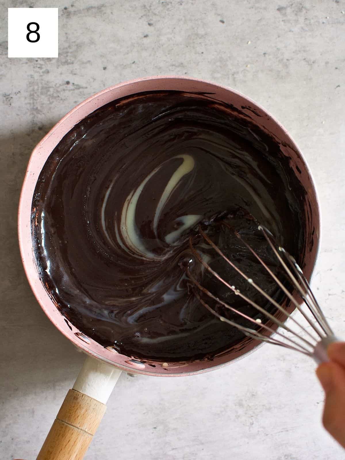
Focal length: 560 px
will need to grip the melted chocolate, how wide is it
A rough figure will do. 17 centimeters
Range to the melted chocolate? A rough figure will do. 35 centimeters
How far would I have to move to get from the melted chocolate near (153, 218) to the whisk wire near (281, 326) in a straight line? A rough figure will do. 11 centimeters
